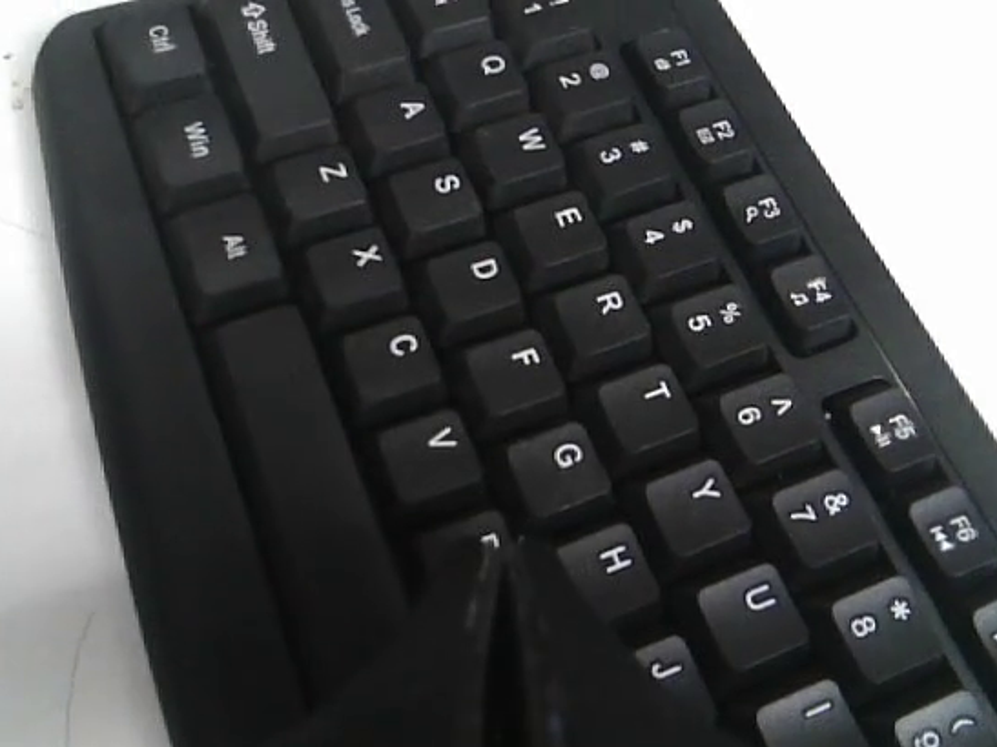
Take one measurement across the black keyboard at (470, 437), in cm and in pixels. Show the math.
Physical size ≈ 15.4 cm
Opposite edges: (99, 437), (990, 437)
Size in pixels = 990 − 99 = 891 px
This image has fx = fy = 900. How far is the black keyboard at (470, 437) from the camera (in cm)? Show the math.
Distance from the camera = focal length × physical size ÷ size in pixels = 900 × 15.4 ÷ 891 = 15.6 cm
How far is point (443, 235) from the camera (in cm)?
16.5
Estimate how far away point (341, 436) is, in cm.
14.8
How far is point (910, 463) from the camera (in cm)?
15.3
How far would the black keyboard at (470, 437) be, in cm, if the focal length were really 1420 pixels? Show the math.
Distance from the camera = focal length × physical size ÷ size in pixels = 1420 × 15.4 ÷ 891 = 24.5 cm
